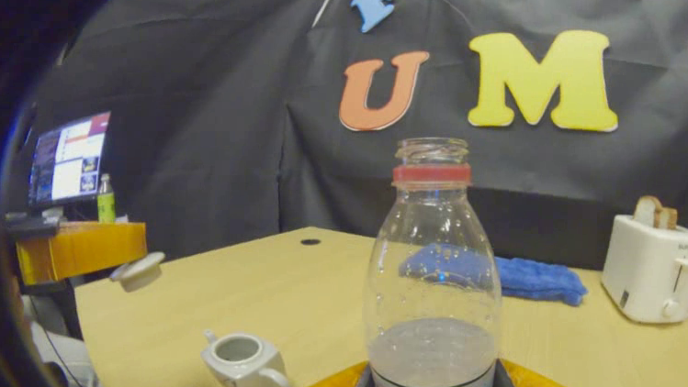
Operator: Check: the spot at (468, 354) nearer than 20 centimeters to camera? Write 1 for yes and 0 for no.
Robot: 1
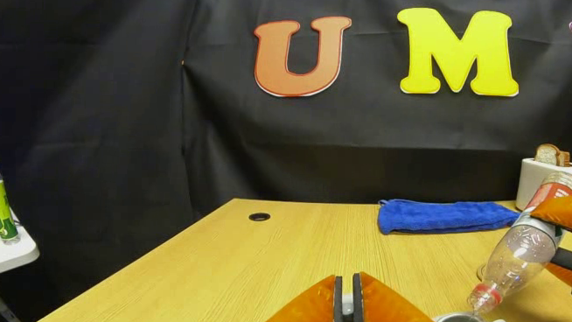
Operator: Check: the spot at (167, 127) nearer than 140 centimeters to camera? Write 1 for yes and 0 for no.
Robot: 1
